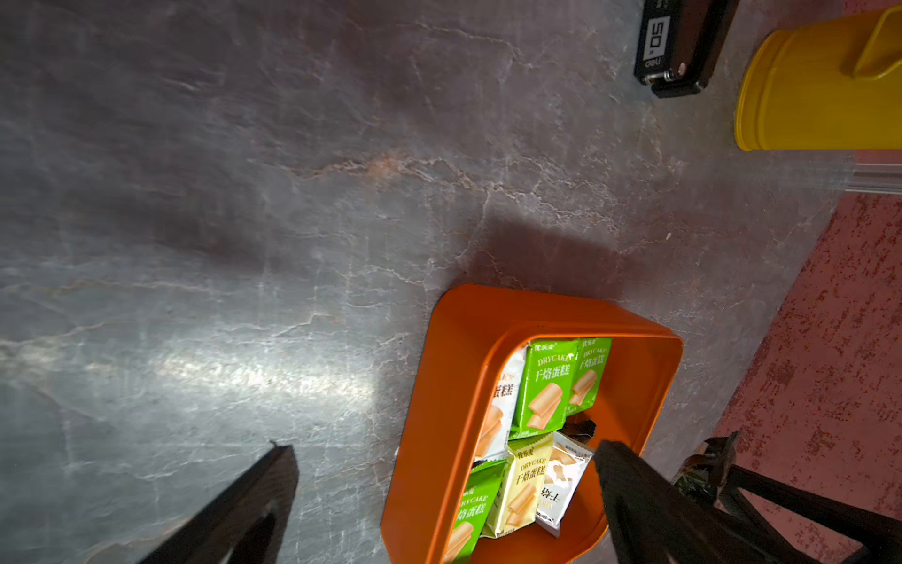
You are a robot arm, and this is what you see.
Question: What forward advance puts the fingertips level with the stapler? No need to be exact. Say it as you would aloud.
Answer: sixteen centimetres

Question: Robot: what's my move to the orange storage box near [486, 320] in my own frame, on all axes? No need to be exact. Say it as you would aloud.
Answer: right two centimetres, up zero centimetres, forward seven centimetres

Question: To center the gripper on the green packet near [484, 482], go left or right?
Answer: right

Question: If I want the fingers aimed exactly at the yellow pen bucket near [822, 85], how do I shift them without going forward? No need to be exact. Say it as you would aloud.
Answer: right twenty-seven centimetres, up ten centimetres

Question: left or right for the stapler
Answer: right

